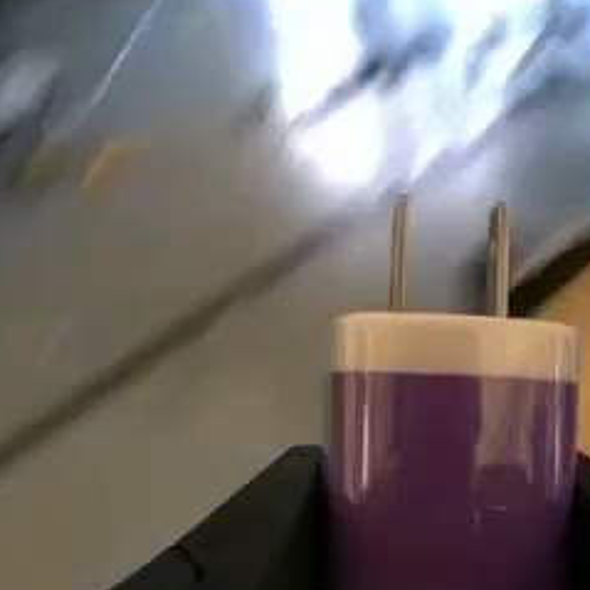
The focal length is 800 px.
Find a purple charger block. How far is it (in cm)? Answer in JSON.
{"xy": [455, 386], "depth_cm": 8.6}
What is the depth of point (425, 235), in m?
2.292
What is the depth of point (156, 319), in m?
2.183
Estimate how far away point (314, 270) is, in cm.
224.8
